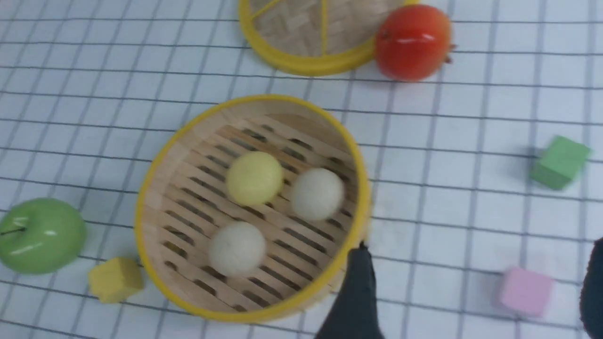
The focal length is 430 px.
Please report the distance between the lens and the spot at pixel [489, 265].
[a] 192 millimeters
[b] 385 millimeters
b
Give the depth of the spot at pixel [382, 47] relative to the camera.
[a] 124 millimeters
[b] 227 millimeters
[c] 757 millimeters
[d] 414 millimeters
d
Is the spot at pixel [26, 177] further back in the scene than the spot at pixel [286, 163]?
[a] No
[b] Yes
b
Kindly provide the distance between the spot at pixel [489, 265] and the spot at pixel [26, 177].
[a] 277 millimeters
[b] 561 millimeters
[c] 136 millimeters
b
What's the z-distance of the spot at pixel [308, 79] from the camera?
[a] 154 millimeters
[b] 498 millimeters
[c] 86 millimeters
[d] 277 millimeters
b
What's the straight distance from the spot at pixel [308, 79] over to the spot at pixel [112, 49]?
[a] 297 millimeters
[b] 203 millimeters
a
